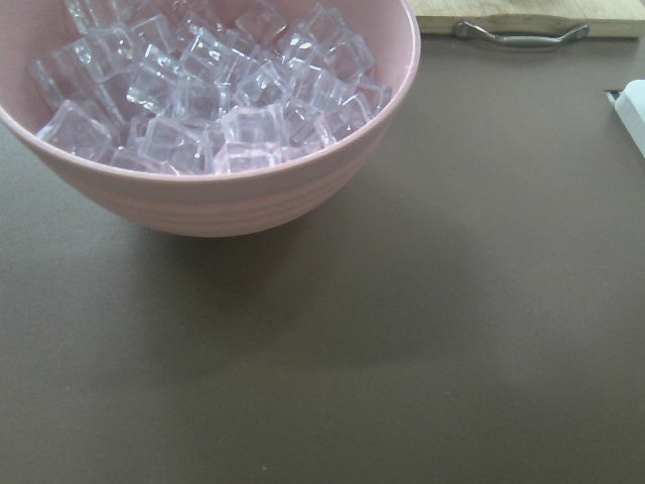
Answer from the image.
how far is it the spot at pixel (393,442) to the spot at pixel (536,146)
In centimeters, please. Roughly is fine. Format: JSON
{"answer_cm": 23}

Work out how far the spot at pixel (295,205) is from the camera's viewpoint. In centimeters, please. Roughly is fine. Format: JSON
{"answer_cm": 20}

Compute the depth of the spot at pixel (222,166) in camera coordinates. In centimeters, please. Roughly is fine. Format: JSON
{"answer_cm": 22}

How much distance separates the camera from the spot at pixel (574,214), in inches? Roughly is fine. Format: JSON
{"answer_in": 12}

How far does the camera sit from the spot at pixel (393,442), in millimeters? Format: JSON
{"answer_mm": 214}

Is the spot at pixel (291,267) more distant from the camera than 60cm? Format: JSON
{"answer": false}

